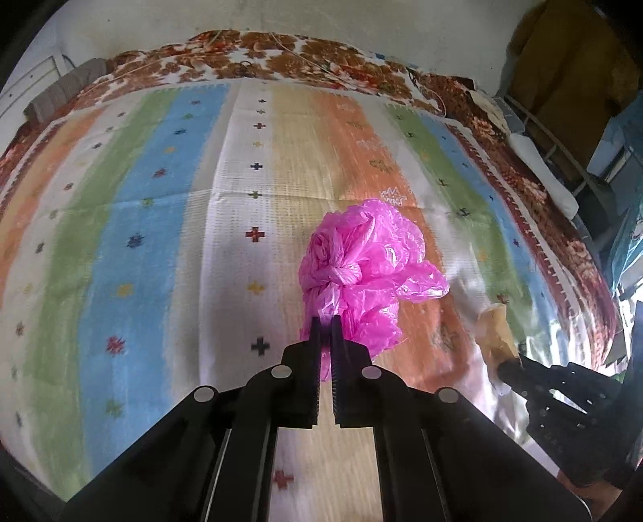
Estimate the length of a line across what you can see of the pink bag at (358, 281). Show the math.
True size ≈ 7.0 cm
Endpoints: (311, 235), (397, 319)
Size in pixels = √((397 − 311)² + (319 − 235)²) = 120 px
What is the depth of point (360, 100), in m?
0.53
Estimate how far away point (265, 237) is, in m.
0.26
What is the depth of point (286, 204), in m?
0.29
